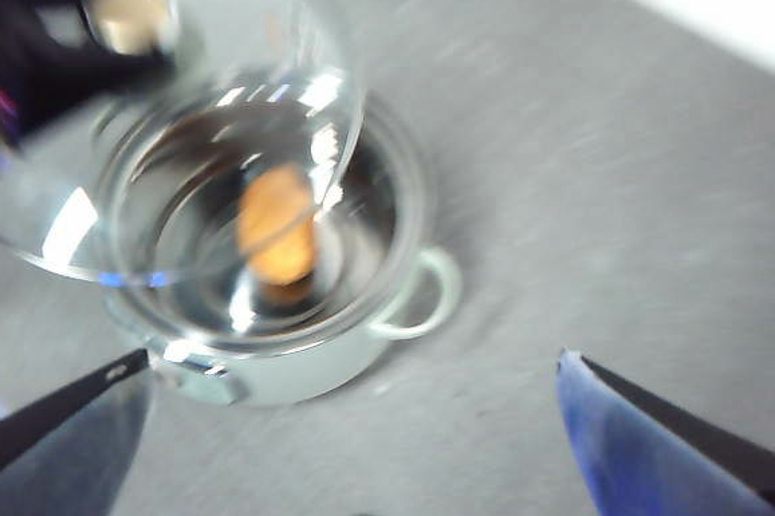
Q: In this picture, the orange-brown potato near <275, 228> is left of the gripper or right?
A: left
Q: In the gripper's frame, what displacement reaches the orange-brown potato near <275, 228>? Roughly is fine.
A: left: 2 inches; down: 3 inches; forward: 12 inches
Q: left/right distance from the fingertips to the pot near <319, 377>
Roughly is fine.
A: left: 1 inch
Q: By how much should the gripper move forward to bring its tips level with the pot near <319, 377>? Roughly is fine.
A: about 10 inches
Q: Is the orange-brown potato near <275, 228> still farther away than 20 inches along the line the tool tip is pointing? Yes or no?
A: no
